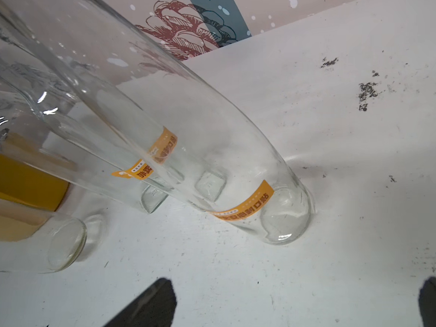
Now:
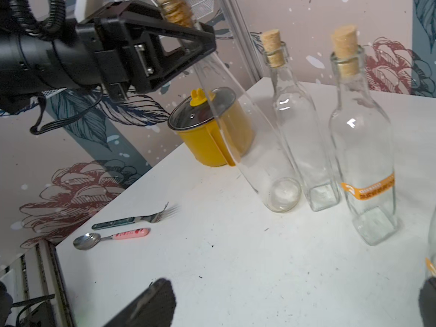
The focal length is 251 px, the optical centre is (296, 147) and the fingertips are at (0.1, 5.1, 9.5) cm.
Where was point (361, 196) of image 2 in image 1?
[139, 174]
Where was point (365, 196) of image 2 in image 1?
[145, 171]
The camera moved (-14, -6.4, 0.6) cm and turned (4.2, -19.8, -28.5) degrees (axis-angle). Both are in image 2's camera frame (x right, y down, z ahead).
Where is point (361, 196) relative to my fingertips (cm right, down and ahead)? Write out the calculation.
Match in image 1: (139, 174)
Lens distortion: small
With the camera's turn undone = (139, 174) rotated by (-4.2, 19.8, 28.5) degrees = (240, 139)
Disparity in x = 240 − 361 = -121 px
Pixels from centre = 240 − 296 = -56 px
Depth = (focal length × move right − pixels from centre × move ahead) / disparity = (251 × (-14) − (-56) × 0.6) / (-121) = (-3514 − (-33.6)) / (-121) = -3480.4 / (-121) = 28.8 cm
Right of the camera ≈ 7.4 cm
Down from the camera ≈ 5.2 cm
From the fingertips = (right, down, depth) − fingertips = (7.4, 5.2, 28.8) − (0.1, 5.1, 9.5) = (7.3, 0.1, 19.3) cm
If I closed now, would that point be between the fingertips? no
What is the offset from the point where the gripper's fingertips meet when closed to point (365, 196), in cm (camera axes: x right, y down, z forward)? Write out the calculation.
Match in image 1: (145, 171)
Lens distortion: small
With the camera's turn undone = (145, 171) rotated by (-4.2, 19.8, 28.5) degrees = (245, 139)
Disparity in x = 245 − 365 = -120 px
Pixels from centre = 245 − 296 = -51 px
Depth = (focal length × move right − pixels from centre × move ahead) / disparity = (251 × (-14) − (-51) × 0.6) / (-120) = (-3514 − (-30.6)) / (-120) = -3483.4 / (-120) = 29.0 cm
Right of the camera ≈ 8.0 cm
Down from the camera ≈ 5.2 cm
From the fingertips = (right, down, depth) − fingertips = (8.0, 5.2, 29.0) − (0.1, 5.1, 9.5) = (7.9, 0.1, 19.5) cm
If I closed now, would that point be between the fingertips? no
